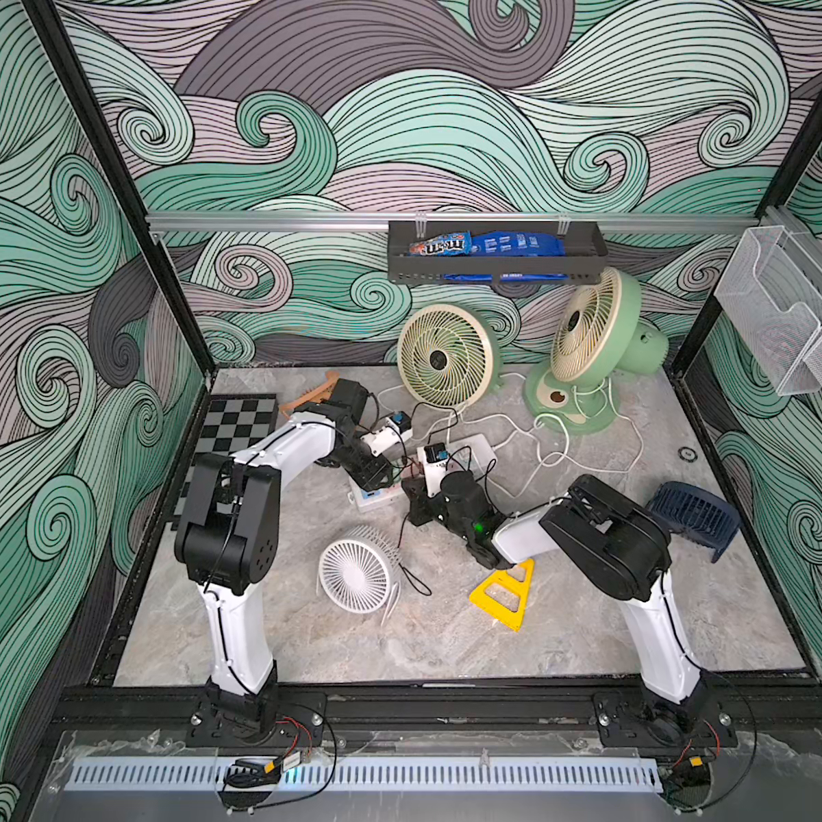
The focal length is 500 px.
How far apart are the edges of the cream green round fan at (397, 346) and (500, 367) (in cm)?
24.1
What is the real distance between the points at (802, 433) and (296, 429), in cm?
87.7
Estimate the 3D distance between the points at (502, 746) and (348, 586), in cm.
32.3
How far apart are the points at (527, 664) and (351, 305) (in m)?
0.807
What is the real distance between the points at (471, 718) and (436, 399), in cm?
60.2
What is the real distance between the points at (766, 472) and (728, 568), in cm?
21.4
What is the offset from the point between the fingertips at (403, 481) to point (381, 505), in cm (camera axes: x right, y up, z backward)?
-4.1, -4.5, 0.5
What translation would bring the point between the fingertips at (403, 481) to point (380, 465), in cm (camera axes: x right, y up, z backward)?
-3.5, 4.6, 11.4
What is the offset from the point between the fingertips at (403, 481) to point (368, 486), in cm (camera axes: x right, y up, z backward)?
-5.5, 0.9, 11.6
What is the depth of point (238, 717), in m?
0.650
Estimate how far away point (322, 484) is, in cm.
102.0
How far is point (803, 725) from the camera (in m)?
0.752
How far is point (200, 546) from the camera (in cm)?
52.8
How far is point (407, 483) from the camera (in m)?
0.953
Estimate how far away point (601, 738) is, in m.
0.728
